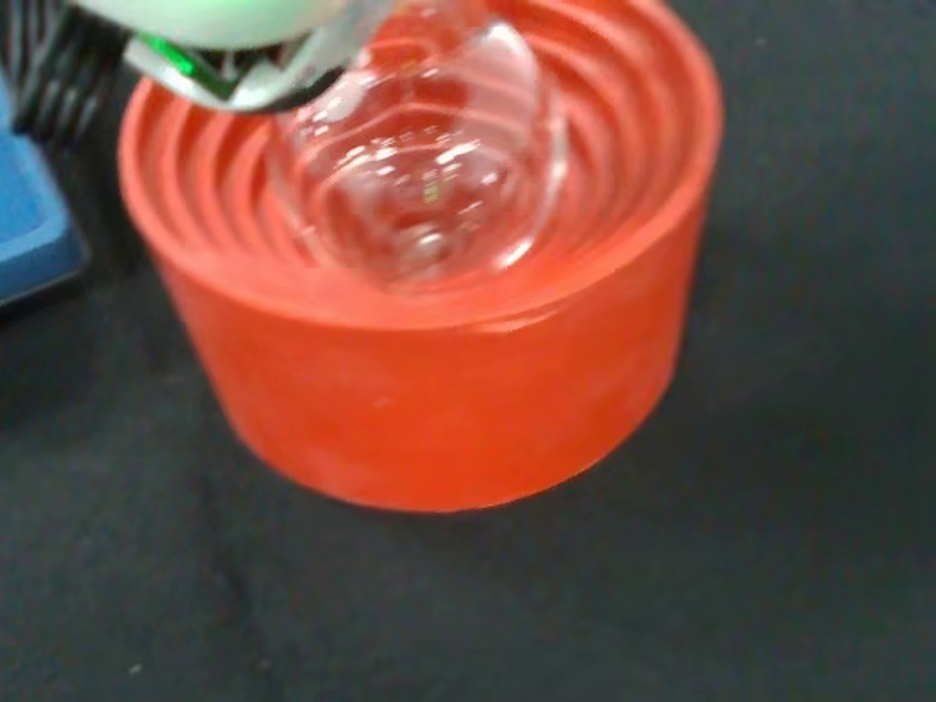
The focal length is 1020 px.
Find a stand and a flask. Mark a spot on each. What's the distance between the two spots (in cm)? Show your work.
Stand: at (451, 402), depth ≈ 15.0 cm
Flask: at (427, 144), depth ≈ 15.8 cm
Offset across the image ≈ 4.0 cm
Depth offset = 15.8 − 15.0 = 0.8 cm
Distance = √(offset across the image² + depth offset²) = √(4.0² + 0.8²) = 4.1 cm
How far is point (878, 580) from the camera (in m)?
0.16
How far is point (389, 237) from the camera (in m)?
0.16
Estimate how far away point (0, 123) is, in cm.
19.5
